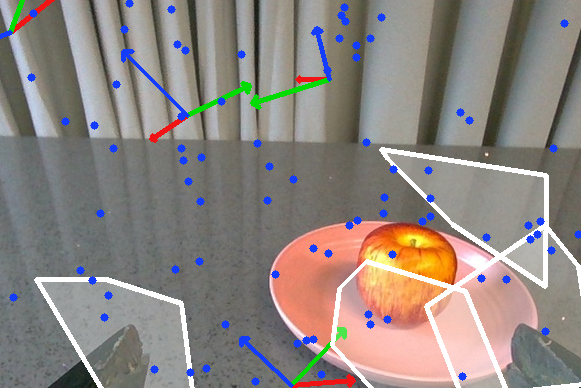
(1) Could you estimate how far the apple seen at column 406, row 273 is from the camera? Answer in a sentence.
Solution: The camera is 29.0 centimeters from the apple seen at column 406, row 273.
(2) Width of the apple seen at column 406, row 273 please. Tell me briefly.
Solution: Something like 6.8 centimeters.
